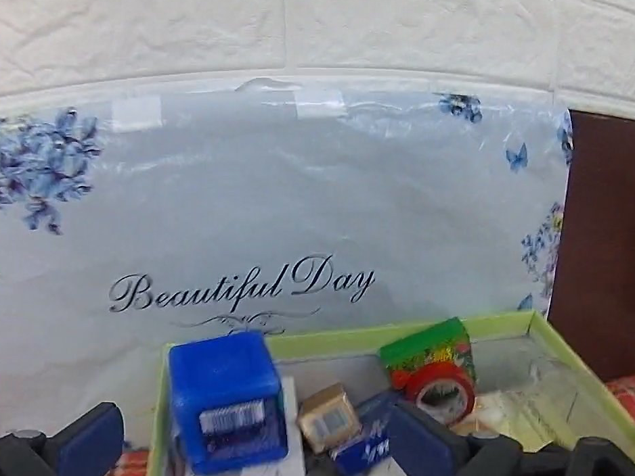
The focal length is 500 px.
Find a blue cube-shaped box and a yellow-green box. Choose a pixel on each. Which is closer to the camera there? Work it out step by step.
Blue cube-shaped box: pixel (225, 383), depth ~ 24.5 cm
Yellow-green box: pixel (496, 334), depth ~ 35.0 cm
Compare the depths: 24.5 < 35.0
Answer: blue cube-shaped box
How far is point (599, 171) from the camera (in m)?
0.311
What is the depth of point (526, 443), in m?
0.287
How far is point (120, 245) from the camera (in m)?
0.308
